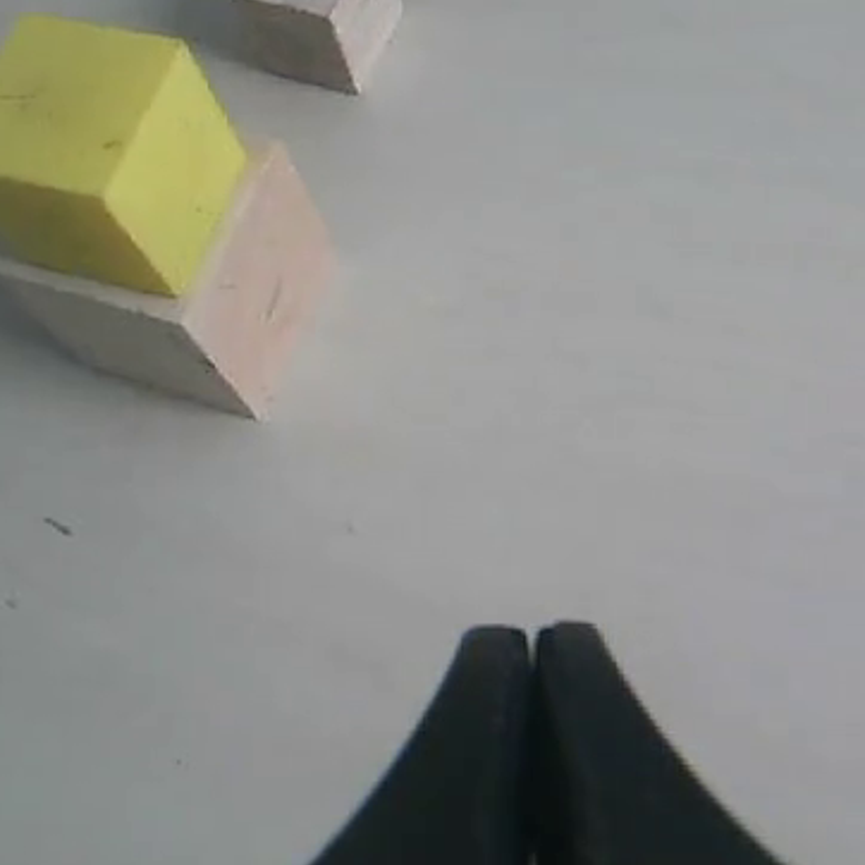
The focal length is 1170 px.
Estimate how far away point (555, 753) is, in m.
0.09
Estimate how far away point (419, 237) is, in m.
0.49
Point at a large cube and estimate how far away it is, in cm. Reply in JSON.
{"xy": [223, 311], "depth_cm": 41.6}
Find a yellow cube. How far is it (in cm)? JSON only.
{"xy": [103, 144], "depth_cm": 35.3}
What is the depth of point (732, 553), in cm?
41.6
